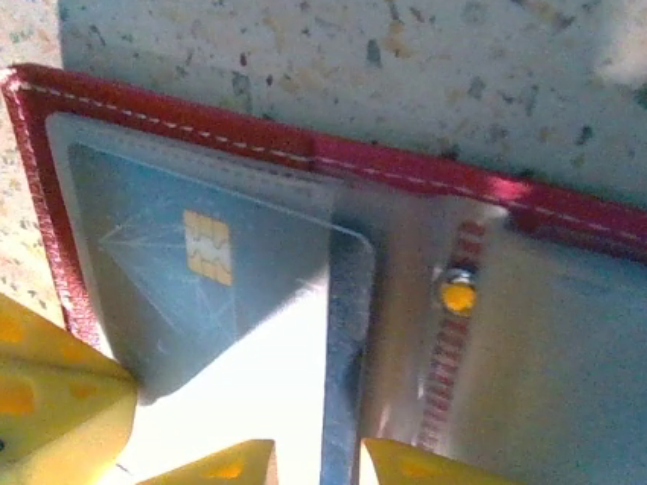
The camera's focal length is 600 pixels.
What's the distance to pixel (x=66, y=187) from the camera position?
Maybe 10.0 centimeters.

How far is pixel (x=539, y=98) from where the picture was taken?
The depth is 6.5 centimeters.

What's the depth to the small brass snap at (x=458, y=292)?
Around 7.2 centimeters.

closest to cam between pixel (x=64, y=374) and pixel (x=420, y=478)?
Should be pixel (x=420, y=478).

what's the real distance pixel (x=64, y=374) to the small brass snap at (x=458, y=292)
Estimated: 7.2 centimeters.

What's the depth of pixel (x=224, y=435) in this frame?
It's 11.0 centimeters away.

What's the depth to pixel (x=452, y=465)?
7.8 centimeters or so.

